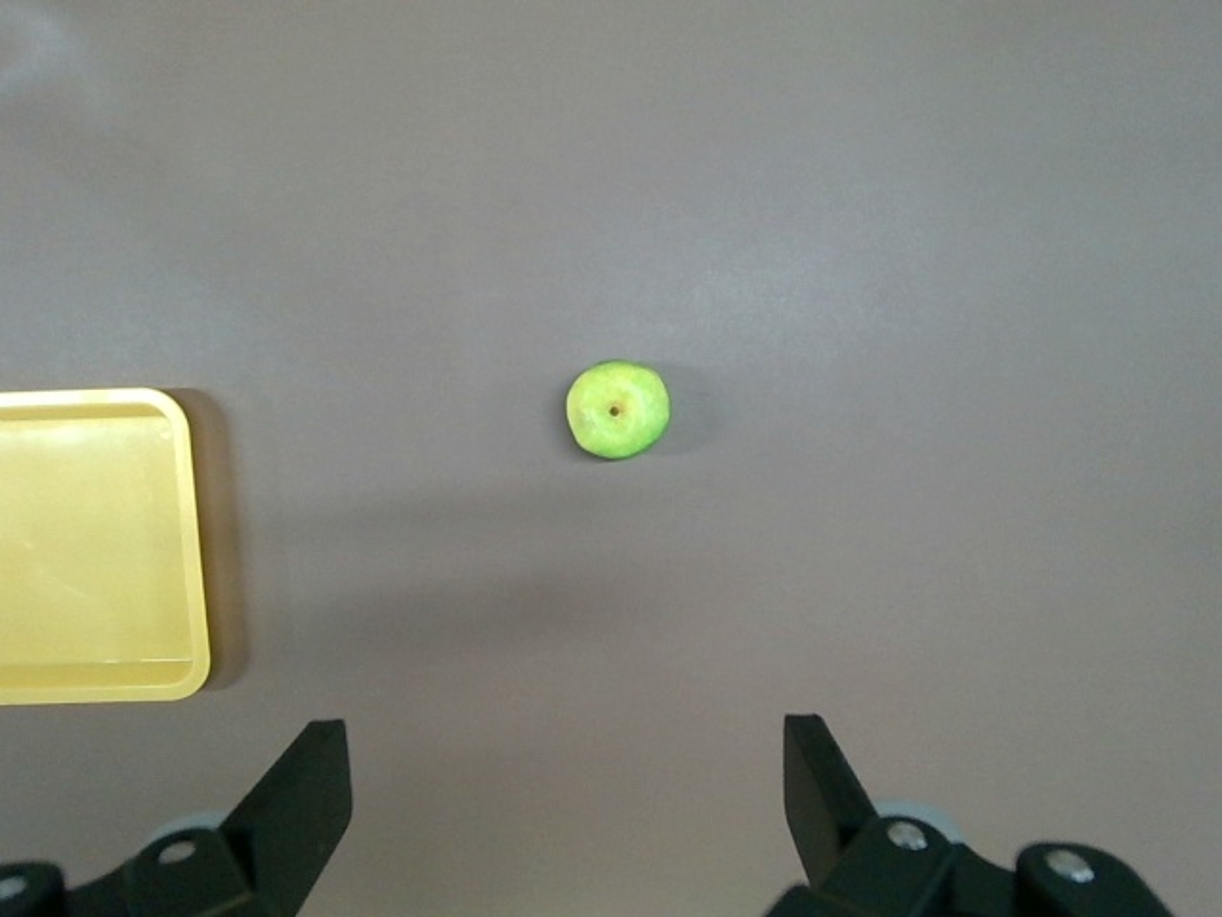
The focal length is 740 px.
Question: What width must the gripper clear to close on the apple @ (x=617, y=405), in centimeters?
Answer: 7.7 cm

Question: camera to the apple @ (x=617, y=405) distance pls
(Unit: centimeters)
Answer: 55.2 cm

